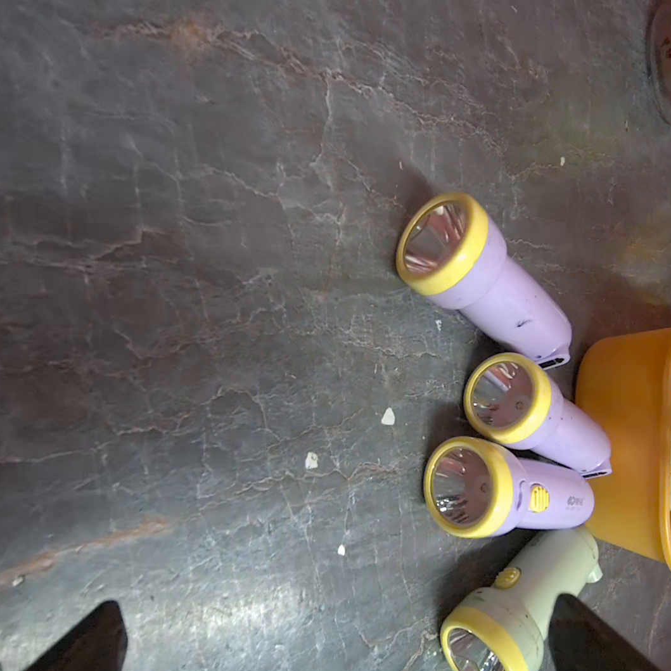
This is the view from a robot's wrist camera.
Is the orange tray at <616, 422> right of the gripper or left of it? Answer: The lateral correction needed for the orange tray at <616, 422> is to the right.
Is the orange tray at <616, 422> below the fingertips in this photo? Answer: No.
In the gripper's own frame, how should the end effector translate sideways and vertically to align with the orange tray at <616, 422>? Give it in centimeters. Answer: In gripper coordinates, pointing the fingers straight at the orange tray at <616, 422> calls for a shift of 18.7 centimeters right and 6.7 centimeters down.
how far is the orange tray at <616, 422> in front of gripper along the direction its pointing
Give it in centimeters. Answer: Moving straight along its axis, the tool tip reaches the level of the orange tray at <616, 422> after 18.0 centimeters.
